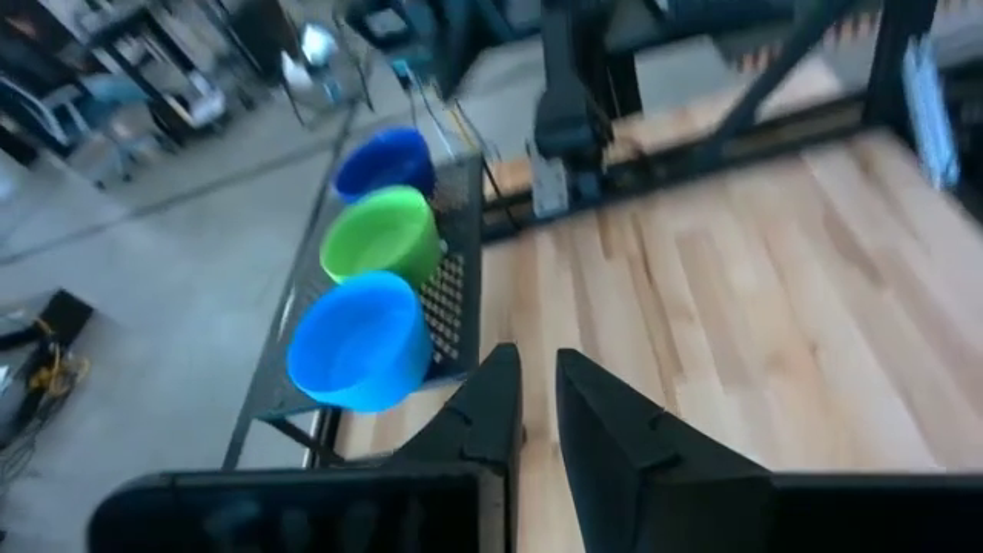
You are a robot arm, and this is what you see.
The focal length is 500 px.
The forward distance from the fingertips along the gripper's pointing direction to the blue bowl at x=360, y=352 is 31.5 centimeters.
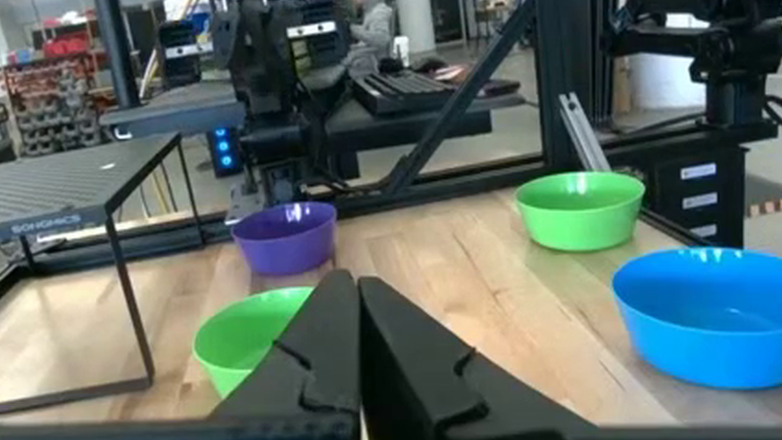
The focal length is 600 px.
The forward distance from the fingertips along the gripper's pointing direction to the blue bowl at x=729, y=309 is 25.9 centimeters.
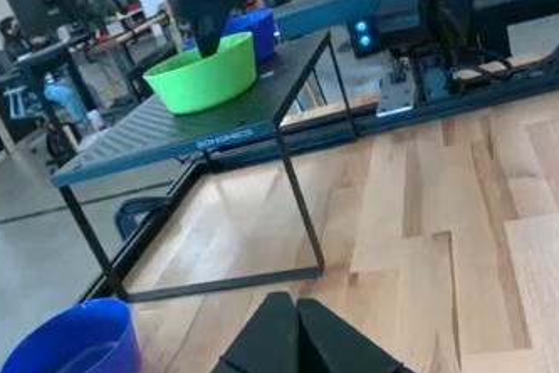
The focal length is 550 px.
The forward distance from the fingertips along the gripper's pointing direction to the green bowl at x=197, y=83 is 44.1 centimeters.
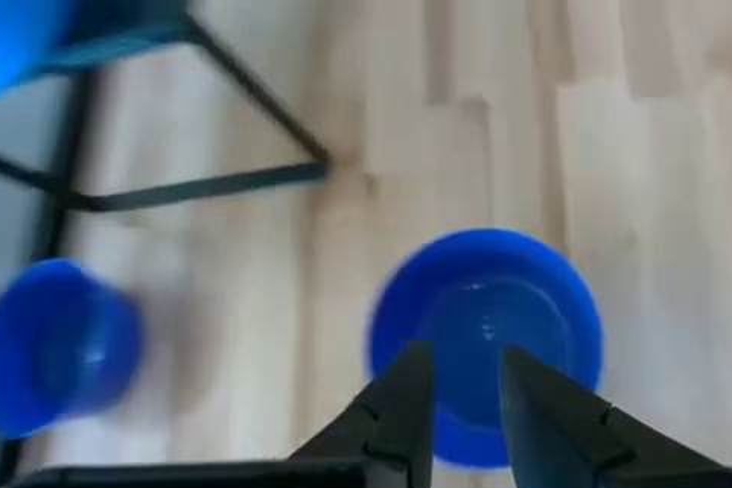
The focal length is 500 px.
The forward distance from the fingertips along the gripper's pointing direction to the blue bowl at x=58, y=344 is 24.3 centimeters.
